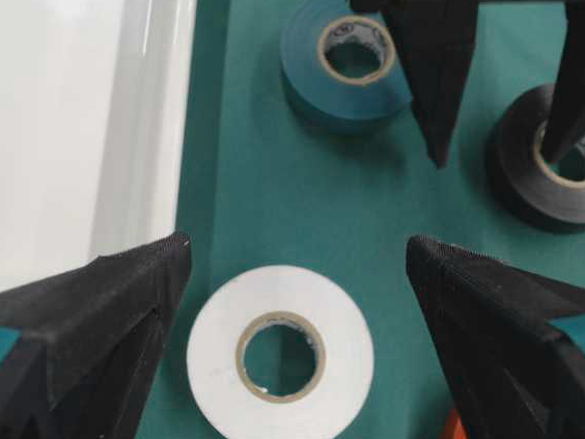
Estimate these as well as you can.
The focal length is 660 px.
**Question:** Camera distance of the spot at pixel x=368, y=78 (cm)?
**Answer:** 31.1

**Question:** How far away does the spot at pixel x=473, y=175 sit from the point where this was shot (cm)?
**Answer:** 31.9

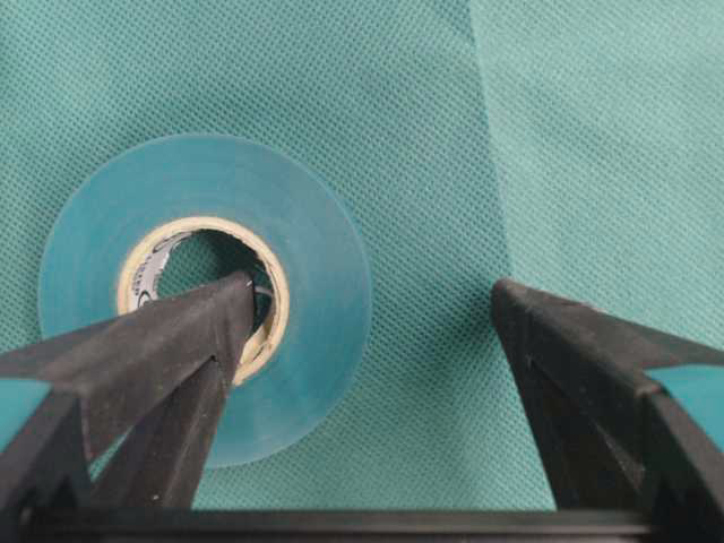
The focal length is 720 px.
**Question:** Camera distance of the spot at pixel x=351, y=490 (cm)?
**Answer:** 17.5

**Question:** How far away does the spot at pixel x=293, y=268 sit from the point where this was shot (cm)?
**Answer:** 15.3

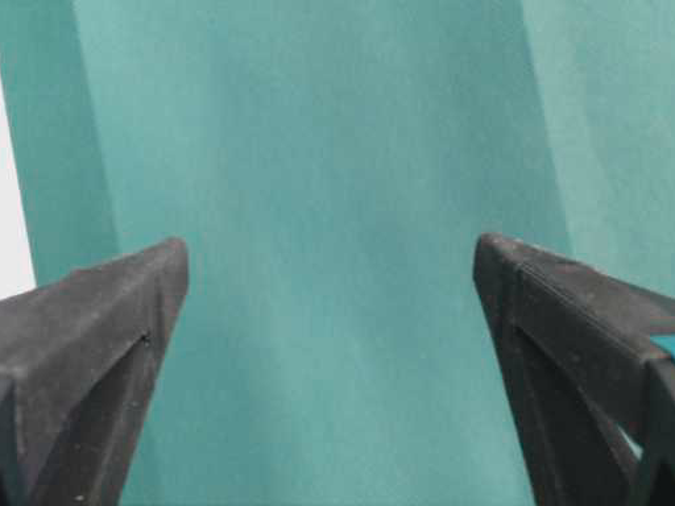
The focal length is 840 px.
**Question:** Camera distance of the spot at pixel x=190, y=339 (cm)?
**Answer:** 23.9

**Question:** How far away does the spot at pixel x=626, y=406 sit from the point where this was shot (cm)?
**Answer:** 10.3

